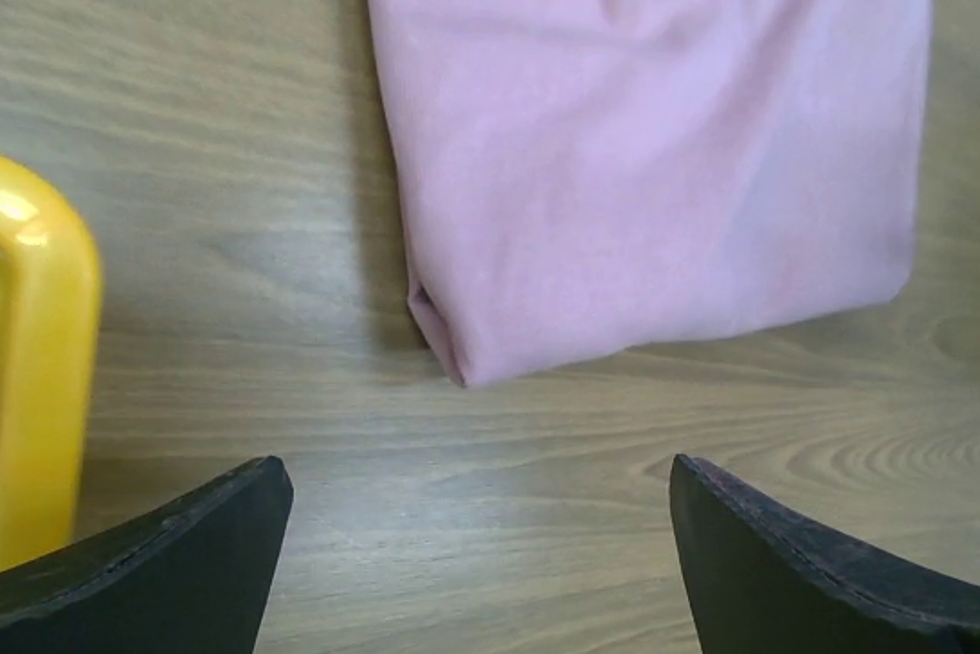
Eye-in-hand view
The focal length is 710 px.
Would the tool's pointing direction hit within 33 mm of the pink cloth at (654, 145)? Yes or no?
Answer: No.
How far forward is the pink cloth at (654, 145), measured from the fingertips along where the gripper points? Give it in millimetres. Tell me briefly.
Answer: Still 126 mm.
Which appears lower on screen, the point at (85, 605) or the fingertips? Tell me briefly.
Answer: In the photo, the point at (85, 605) appears lower than the fingertips.
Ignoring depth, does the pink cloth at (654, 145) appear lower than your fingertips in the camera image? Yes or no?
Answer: No.
